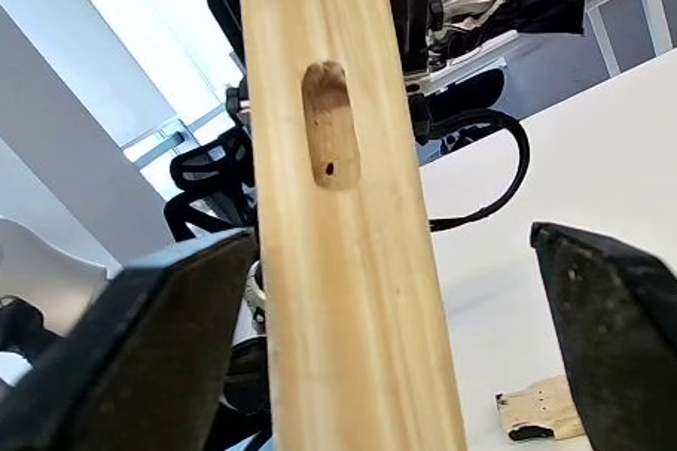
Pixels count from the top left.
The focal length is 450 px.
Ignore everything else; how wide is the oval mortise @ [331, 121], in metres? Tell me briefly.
The oval mortise @ [331, 121] is approximately 0.01 m in width.
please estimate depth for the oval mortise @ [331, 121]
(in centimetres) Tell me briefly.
In this image, the depth of the oval mortise @ [331, 121] is roughly 11 cm.
